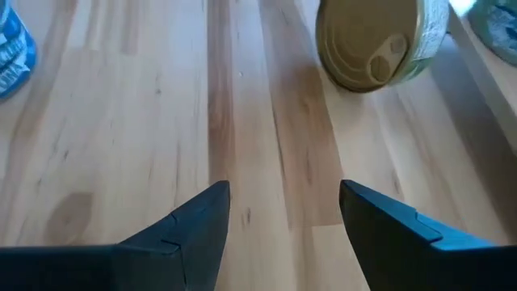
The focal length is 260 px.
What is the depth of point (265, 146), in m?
0.169
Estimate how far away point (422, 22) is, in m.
0.144
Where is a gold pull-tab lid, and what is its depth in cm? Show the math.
Pixel: (378, 42)
Opposite edges: (317, 46), (439, 46)
Span in pixels = 439 - 317 = 122 px
Physical span: about 8.3 cm
Distance from the camera = focal length * physical span / span in pixels = 260 * 8.3 / 122 = 17.7 cm
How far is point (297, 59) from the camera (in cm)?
21.1
